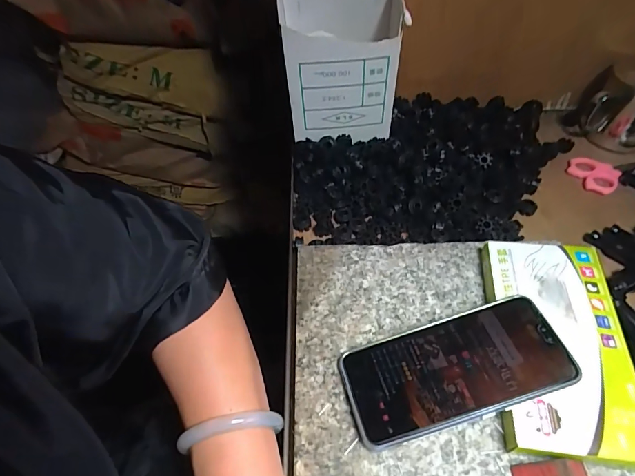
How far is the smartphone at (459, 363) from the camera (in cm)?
28.9
